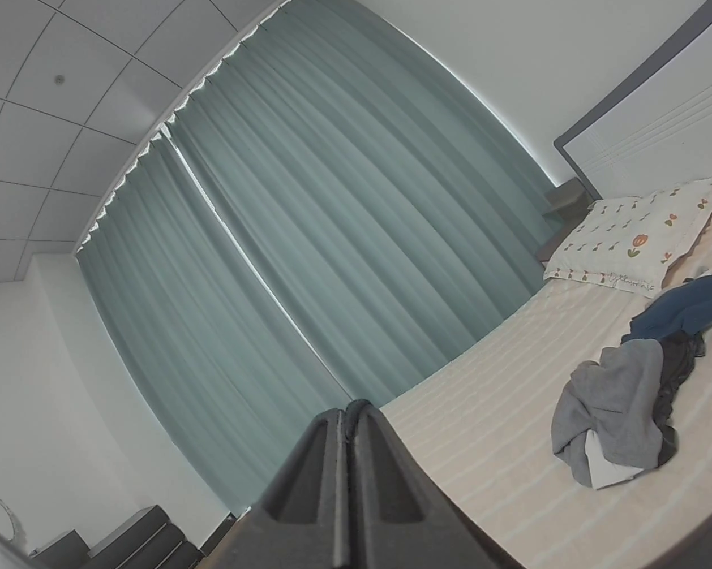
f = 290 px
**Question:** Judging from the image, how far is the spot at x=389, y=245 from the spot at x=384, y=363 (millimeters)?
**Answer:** 676

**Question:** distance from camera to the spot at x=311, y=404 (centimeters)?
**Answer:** 179.4

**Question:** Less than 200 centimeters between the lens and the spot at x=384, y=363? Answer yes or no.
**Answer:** yes

